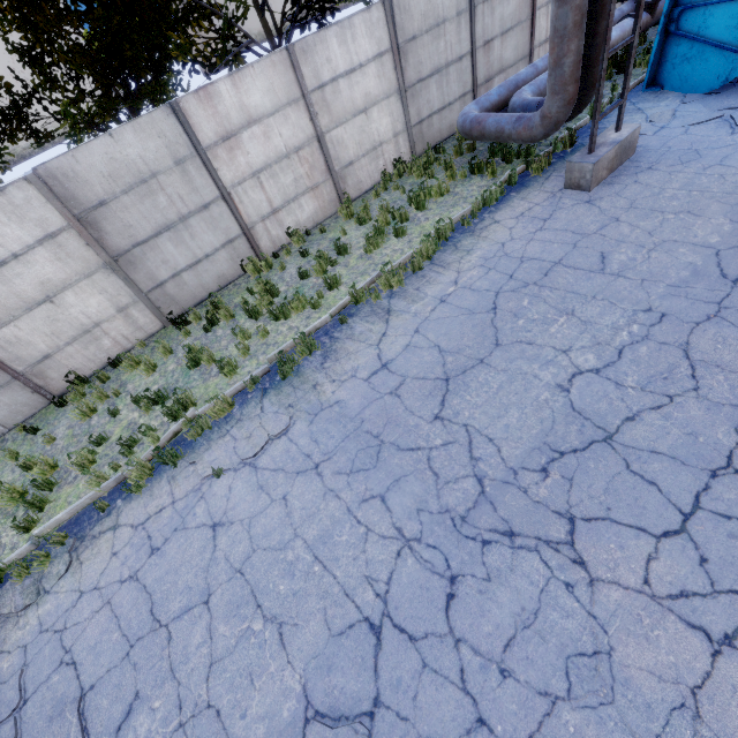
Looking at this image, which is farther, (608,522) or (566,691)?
(608,522)

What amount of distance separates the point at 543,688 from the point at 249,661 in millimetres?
2897

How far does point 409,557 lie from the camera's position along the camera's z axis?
414 cm

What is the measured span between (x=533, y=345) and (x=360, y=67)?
335 inches

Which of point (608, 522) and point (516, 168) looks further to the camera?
point (516, 168)

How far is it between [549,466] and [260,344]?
5676mm

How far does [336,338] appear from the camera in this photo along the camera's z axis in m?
7.01

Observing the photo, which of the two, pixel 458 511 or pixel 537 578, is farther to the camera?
pixel 458 511

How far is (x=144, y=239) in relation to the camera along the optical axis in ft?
26.4

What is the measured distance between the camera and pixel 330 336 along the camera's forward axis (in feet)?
23.3

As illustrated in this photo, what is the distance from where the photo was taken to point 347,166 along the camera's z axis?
1023 centimetres

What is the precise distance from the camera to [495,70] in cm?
1185

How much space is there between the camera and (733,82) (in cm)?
905

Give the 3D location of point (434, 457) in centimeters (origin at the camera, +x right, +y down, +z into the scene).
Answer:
(86, 116, 485)

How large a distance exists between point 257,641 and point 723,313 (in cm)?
717

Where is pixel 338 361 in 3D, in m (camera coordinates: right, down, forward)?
(-0.54, -0.13, 6.57)

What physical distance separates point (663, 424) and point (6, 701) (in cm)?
835

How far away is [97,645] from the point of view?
4504mm

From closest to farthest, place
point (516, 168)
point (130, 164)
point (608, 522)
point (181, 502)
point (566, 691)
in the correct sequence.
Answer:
point (566, 691) → point (608, 522) → point (181, 502) → point (130, 164) → point (516, 168)

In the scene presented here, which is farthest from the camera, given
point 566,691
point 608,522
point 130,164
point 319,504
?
point 130,164

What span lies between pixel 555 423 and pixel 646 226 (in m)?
4.55

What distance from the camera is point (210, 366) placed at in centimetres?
755

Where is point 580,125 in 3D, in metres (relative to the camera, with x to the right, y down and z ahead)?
(5.57, -6.42, 9.71)
